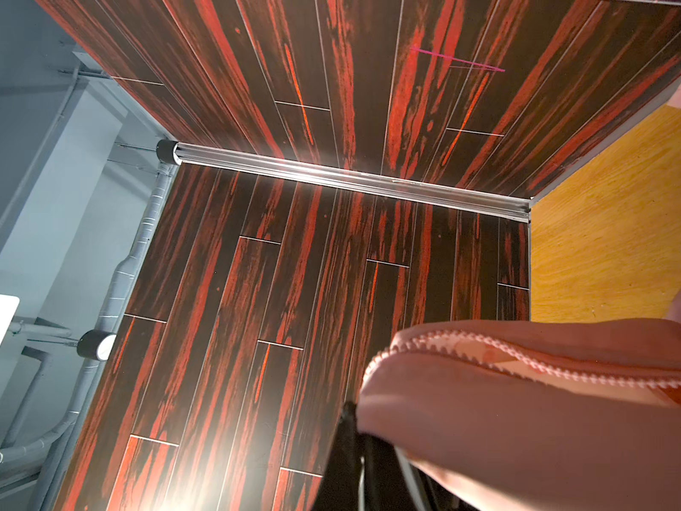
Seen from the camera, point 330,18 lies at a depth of 39.0 centimetres.
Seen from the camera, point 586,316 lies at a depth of 45.2 centimetres.
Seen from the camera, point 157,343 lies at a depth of 70.8 centimetres.
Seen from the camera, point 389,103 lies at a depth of 50.6 centimetres.
